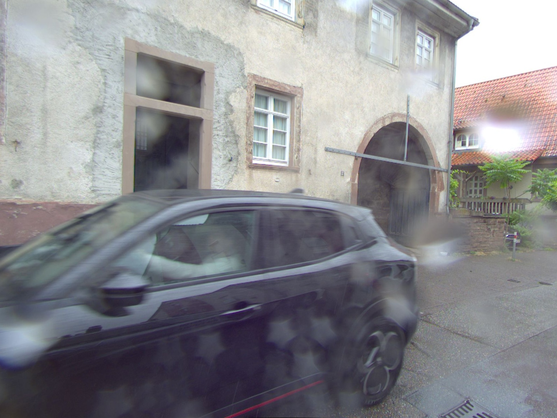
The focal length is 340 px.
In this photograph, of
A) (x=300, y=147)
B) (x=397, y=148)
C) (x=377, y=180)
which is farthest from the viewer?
(x=377, y=180)

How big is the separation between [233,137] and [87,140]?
7.89 ft

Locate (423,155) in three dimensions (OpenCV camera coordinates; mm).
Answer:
(4724, -1678, 11072)

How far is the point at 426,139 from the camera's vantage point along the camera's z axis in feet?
34.0

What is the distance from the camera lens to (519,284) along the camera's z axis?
691cm

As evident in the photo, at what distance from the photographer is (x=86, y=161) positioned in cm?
508

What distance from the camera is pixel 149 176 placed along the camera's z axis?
7473 mm

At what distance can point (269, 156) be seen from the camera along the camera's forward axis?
7193 millimetres

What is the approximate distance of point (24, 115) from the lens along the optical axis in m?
4.65

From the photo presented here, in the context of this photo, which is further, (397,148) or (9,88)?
(397,148)

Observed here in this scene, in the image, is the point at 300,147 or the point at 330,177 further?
the point at 330,177

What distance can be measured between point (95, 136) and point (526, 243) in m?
16.8

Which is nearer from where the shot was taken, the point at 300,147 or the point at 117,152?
the point at 117,152

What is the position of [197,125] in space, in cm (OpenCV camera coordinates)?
(-146, -145, 626)

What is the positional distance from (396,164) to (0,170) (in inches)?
416

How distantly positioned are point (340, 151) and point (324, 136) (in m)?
0.57

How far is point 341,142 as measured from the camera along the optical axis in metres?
8.12

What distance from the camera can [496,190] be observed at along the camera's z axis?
18729 mm

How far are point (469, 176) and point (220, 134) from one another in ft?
65.2

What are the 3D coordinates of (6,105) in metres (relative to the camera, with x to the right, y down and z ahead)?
(-3.52, -1.29, 4.53)

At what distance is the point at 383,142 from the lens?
40.1 ft

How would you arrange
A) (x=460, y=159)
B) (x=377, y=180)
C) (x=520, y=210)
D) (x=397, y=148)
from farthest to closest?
(x=460, y=159) → (x=520, y=210) → (x=377, y=180) → (x=397, y=148)

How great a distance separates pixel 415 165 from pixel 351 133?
13.3 feet
